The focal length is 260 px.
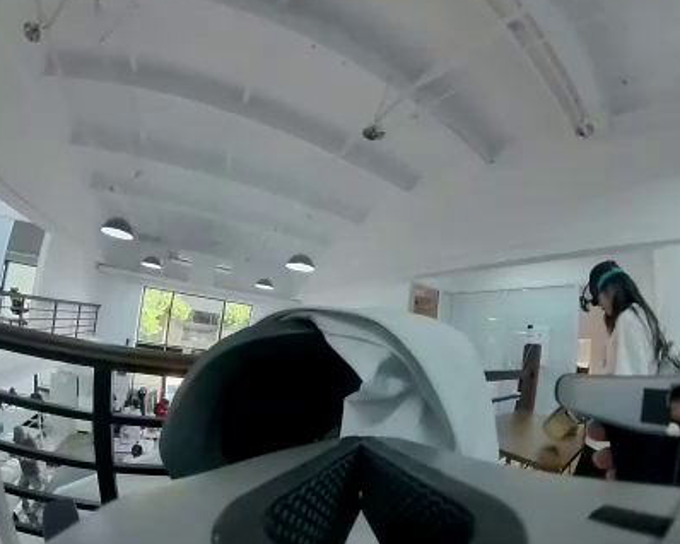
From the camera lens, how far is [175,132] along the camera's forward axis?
355.7 cm

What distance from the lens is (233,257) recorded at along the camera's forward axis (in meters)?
6.799

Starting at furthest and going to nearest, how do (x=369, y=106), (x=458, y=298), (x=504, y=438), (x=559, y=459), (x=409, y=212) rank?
1. (x=458, y=298)
2. (x=409, y=212)
3. (x=369, y=106)
4. (x=504, y=438)
5. (x=559, y=459)

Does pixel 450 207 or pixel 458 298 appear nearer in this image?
pixel 450 207

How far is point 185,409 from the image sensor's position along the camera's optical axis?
0.552 feet

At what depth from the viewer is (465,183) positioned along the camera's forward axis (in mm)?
3382

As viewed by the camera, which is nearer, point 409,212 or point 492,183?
point 492,183

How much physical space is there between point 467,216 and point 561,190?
1234 mm

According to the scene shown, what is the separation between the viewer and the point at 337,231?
19.517 feet

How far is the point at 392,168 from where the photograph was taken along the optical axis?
405.2 centimetres

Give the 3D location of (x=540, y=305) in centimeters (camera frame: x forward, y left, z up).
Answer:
(359.2, -334.5, -47.7)

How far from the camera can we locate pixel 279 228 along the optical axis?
5.836m

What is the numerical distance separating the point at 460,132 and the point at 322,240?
4.087m

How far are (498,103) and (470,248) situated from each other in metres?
1.758

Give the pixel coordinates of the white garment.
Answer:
[410,372]

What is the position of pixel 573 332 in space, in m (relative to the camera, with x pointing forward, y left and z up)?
(3.046, -3.603, -0.840)

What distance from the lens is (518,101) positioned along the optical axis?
224.5cm

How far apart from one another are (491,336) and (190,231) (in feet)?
23.325
